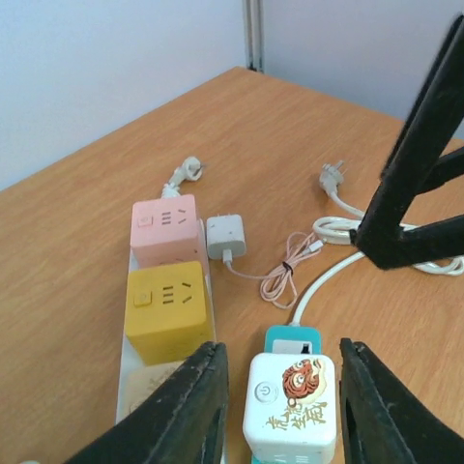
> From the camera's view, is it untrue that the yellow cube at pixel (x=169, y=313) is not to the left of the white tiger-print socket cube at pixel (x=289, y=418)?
Yes
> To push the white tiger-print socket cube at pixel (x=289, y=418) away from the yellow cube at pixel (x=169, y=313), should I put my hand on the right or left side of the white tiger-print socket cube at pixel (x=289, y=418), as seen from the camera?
Left
